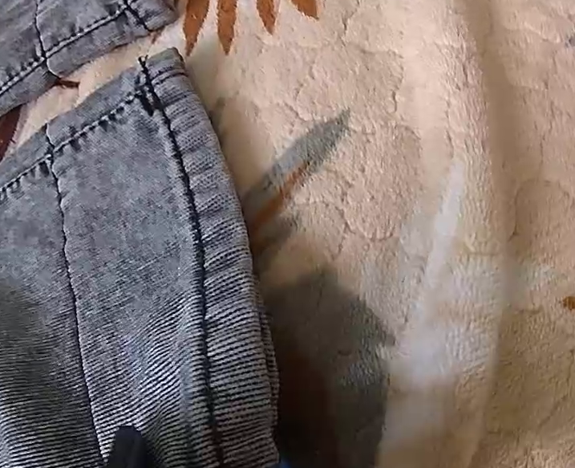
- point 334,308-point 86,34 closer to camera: Point 334,308.
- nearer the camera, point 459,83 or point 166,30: Point 459,83.
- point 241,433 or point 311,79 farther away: Point 311,79.
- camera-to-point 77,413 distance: 12.6 centimetres.
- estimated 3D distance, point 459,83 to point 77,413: 14.7 centimetres.
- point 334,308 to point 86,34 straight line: 16.8 centimetres.
